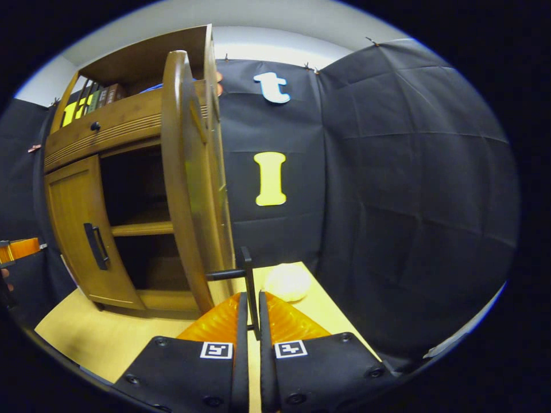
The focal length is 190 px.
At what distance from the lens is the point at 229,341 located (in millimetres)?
64

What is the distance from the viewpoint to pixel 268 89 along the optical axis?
84.2 cm

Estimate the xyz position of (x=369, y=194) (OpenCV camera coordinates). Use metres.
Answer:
(0.448, -0.067, 0.788)

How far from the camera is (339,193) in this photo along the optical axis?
3.149 feet

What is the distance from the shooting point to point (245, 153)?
859mm

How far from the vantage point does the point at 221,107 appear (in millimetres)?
783

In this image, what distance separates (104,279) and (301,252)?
99.3 cm

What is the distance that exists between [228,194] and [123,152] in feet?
1.961

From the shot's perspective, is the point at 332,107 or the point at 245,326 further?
the point at 332,107

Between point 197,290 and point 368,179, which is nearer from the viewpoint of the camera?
point 197,290

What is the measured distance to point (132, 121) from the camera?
0.867ft

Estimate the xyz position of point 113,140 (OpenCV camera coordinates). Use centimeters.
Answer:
(-33.9, -17.0, 25.5)

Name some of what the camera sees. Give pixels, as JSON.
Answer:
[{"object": "yellow floor", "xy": [108, 339]}]

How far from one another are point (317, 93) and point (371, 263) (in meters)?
1.138

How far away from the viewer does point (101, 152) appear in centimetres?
25.4

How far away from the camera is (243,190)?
0.890m

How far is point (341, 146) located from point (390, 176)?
1.095 feet
